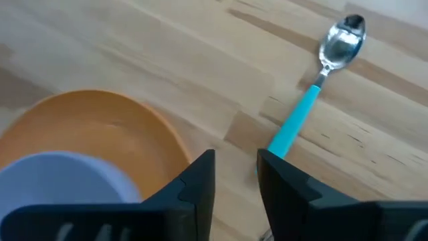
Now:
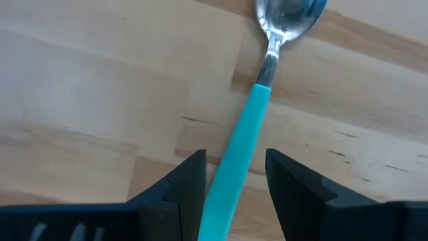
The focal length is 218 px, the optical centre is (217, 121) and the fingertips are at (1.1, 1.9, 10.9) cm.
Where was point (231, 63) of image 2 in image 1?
[299, 74]
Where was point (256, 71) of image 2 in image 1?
[313, 81]
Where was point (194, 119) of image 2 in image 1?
[273, 98]
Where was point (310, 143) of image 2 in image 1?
[338, 128]
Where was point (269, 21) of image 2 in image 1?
[325, 55]
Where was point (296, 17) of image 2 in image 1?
[341, 55]
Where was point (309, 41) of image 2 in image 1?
[348, 72]
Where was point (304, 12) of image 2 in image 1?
[346, 53]
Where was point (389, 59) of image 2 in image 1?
[398, 91]
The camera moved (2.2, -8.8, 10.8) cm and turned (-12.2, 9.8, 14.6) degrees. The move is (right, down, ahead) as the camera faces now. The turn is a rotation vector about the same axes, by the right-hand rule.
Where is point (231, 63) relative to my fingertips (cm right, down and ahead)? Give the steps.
Match in image 1: (299, 74)
Lens distortion: small
Corrected for the turn = (299, 74) rotated by (12.2, -9.8, -14.6) degrees = (243, 10)
Parallax in y = 10 - 63 = -53 px
Pixels from centre = 10 - 121 = -111 px
Depth = (focal length · move down - pixels from centre · move ahead) / parallax = (218 · (-8.8) - (-111) · 10.8) / (-53) = (-1918.4 - (-1198.8)) / (-53) = -719.6 / (-53) = 13.6 cm
Right of the camera = (x - centre x) · depth / focal length = (231 - 217) · 13.6 / 218 = 0.9 cm
Down from the camera = (y - centre y) · depth / focal length = (63 - 121) · 13.6 / 218 = -3.6 cm
From the fingertips = (right, down, depth) - fingertips = (0.9, -3.6, 13.6) - (1.1, 1.9, 10.9) = (-0.2, -5.5, 2.7) cm
If I closed now, would that point be between the fingertips? no
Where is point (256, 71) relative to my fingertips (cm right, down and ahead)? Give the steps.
Match in image 1: (313, 81)
Lens distortion: small
Corrected for the turn = (313, 81) rotated by (12.2, -9.8, -14.6) degrees = (258, 15)
Parallax in y = 15 - 71 = -56 px
Pixels from centre = 15 - 121 = -106 px
Depth = (focal length · move down - pixels from centre · move ahead) / parallax = (218 · (-8.8) - (-106) · 10.8) / (-56) = (-1918.4 - (-1144.8)) / (-56) = -773.6 / (-56) = 13.8 cm
Right of the camera = (x - centre x) · depth / focal length = (256 - 217) · 13.8 / 218 = 2.5 cm
Down from the camera = (y - centre y) · depth / focal length = (71 - 121) · 13.8 / 218 = -3.2 cm
From the fingertips = (right, down, depth) - fingertips = (2.5, -3.2, 13.8) - (1.1, 1.9, 10.9) = (1.4, -5.1, 2.9) cm
If I closed now, would that point be between the fingertips? no
